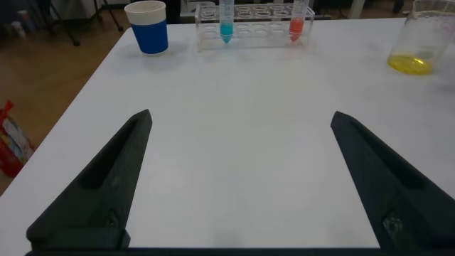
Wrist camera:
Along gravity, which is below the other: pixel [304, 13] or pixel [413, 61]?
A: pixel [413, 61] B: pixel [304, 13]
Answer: A
